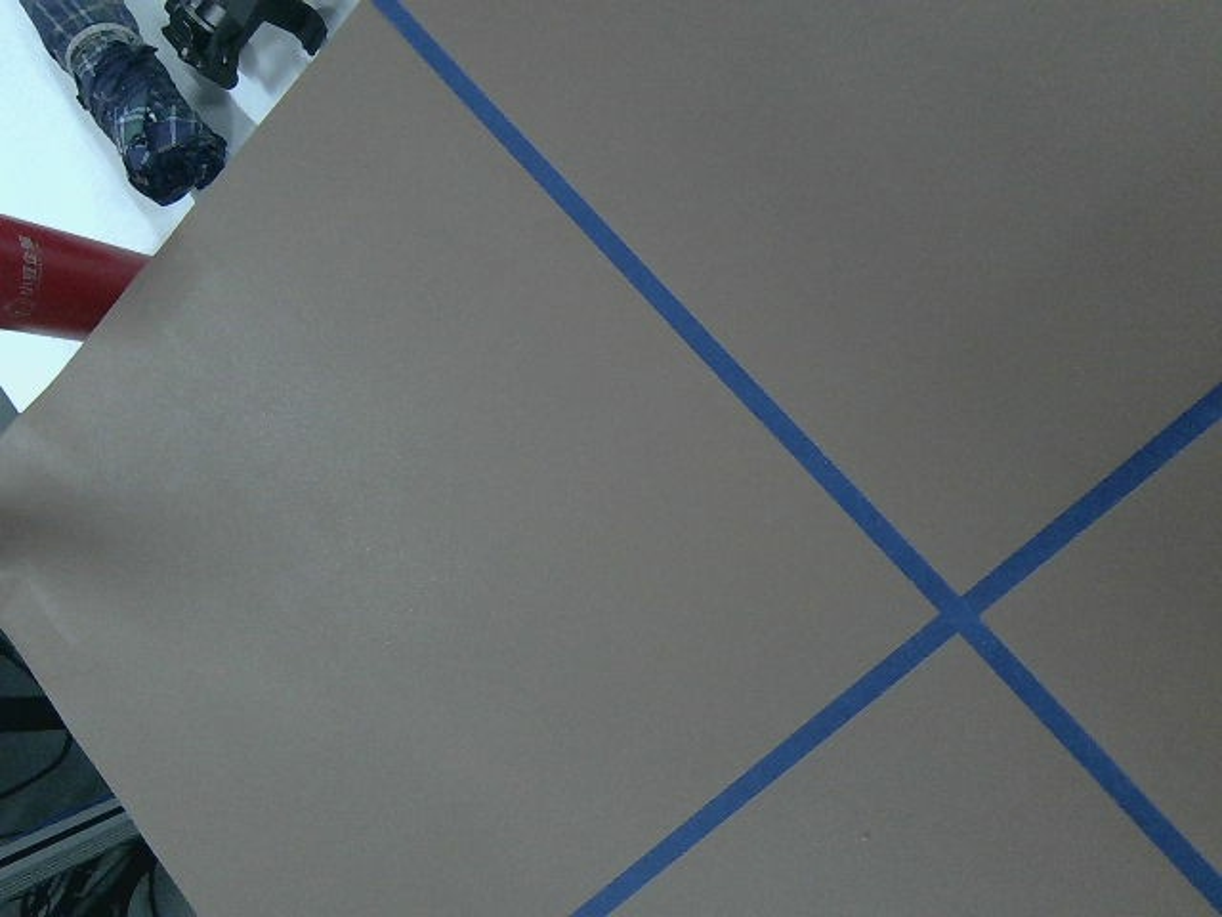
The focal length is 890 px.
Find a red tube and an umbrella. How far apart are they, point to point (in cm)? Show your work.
Red tube: pixel (62, 281), depth ≈ 50.3 cm
Umbrella: pixel (172, 151), depth ≈ 53.9 cm
Difference in the image plane ≈ 9.7 cm
Depth difference = 53.9 − 50.3 = 3.6 cm
Total distance = √(difference in the image plane² + depth difference²) = √(9.7² + 3.6²) = 10.3 cm
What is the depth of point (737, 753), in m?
0.387
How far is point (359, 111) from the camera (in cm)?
43.9
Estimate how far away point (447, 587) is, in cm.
42.7
